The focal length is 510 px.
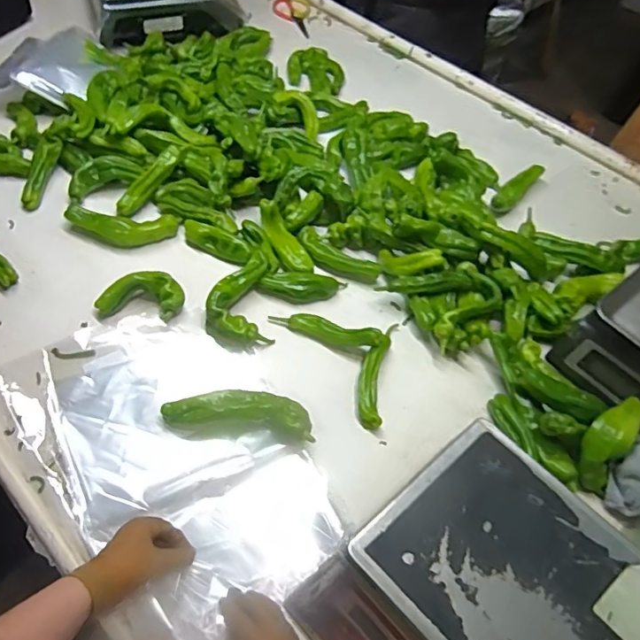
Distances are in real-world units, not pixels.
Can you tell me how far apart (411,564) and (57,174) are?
0.839m

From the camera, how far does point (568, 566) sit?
1.721 ft

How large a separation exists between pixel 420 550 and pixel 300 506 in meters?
0.154

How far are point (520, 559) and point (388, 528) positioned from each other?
0.427 ft

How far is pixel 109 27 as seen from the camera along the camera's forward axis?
1.083 metres

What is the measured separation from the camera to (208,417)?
0.630m

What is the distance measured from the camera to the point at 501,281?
821mm

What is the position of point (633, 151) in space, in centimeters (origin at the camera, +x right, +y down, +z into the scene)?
(56.4, -30.0, 111.6)

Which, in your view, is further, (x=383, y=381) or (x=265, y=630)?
(x=383, y=381)

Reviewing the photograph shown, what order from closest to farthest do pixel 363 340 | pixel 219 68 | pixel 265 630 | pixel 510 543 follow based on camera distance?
pixel 265 630 < pixel 510 543 < pixel 363 340 < pixel 219 68

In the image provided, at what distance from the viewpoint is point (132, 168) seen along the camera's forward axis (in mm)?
891

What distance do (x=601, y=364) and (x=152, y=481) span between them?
0.602 m

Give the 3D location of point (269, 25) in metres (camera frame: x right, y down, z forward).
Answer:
(-0.135, -0.678, 1.277)

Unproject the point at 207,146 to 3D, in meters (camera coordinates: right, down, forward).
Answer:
(-0.214, -0.310, 0.946)

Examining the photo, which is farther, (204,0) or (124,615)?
(204,0)

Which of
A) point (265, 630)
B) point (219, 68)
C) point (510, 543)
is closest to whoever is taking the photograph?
point (265, 630)

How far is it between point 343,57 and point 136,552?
3.755 feet

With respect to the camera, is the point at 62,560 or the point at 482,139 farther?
the point at 482,139

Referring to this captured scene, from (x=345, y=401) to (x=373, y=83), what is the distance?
0.774 meters

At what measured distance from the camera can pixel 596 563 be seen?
529 millimetres

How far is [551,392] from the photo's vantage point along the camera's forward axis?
27.55 inches

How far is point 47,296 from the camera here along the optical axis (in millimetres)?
735

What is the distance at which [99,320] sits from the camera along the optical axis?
2.351ft
